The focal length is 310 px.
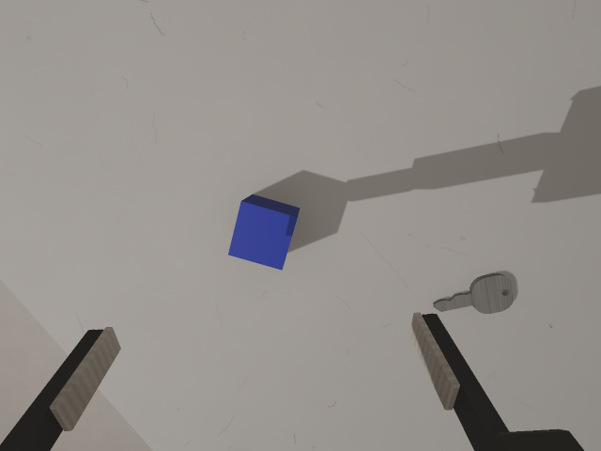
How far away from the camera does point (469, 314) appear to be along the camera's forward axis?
0.179m

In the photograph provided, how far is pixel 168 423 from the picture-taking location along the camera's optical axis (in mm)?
205

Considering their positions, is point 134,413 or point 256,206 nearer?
point 256,206

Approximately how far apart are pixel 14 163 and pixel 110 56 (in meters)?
0.082

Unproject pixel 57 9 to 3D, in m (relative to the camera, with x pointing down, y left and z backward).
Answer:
(-0.107, 0.121, -0.152)

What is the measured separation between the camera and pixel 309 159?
163 millimetres

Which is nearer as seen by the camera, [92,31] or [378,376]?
[92,31]

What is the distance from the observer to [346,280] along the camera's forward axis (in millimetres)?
178

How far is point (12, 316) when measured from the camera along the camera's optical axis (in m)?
1.238

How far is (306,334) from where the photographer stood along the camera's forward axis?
0.611 feet

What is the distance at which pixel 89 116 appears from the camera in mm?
163

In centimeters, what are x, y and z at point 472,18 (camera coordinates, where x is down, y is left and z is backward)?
(-9.9, -8.2, -14.6)

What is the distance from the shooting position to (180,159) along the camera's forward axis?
0.166m

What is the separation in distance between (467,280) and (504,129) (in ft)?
0.273

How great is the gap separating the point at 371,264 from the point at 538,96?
0.389 ft

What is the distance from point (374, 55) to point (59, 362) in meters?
1.667

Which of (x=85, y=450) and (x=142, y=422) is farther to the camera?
(x=85, y=450)

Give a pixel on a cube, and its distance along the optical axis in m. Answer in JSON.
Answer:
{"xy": [263, 231], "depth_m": 0.145}

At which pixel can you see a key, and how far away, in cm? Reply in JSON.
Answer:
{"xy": [482, 295], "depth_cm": 17.3}
